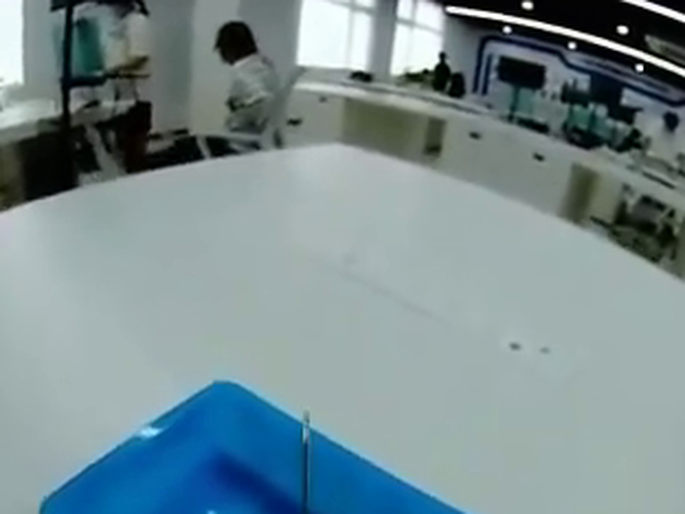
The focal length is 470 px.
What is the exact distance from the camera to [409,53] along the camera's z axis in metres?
5.882

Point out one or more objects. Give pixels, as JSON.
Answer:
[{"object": "tweezers", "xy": [306, 488]}]

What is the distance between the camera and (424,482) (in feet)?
0.812

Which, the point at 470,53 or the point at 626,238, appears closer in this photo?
the point at 626,238

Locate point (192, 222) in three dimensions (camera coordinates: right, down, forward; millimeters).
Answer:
(-187, -48, 568)

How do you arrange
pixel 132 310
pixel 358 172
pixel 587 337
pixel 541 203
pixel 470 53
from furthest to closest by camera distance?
pixel 470 53 > pixel 541 203 > pixel 358 172 > pixel 587 337 > pixel 132 310

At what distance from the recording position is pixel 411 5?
5.663 m

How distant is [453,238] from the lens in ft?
2.092

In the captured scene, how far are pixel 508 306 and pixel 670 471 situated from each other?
9.59 inches

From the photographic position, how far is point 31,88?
3.336 meters

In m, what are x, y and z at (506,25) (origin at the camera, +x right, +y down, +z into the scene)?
(2.251, -3.281, 5.570)

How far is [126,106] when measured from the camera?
197.4 centimetres

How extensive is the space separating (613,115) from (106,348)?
5742 mm

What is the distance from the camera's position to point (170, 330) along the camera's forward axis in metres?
0.353

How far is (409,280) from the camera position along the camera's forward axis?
1.616 feet

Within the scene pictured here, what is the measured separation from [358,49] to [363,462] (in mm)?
6203

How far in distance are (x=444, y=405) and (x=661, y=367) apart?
0.981 feet

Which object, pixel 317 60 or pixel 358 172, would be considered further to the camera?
pixel 317 60
